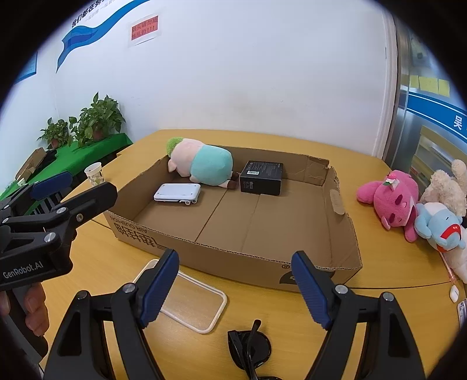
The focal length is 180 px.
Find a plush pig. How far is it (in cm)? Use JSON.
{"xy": [206, 164], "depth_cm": 41.6}
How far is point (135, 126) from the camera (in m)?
1.045
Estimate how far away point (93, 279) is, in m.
0.237
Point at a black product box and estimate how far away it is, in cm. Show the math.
Pixel: (260, 177)
Opposite edges: (240, 176), (281, 179)
Apparent span = √((281 - 240)² + (179 - 176)²) = 41 px
Actual span ≈ 9.7 cm
Depth = focal length × actual span / apparent span = 180 × 9.7 / 41 = 42.6 cm
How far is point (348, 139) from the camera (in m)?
0.766
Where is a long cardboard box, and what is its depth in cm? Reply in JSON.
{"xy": [237, 235], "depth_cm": 33.4}
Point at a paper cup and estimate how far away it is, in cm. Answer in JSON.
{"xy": [93, 170], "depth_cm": 43.8}
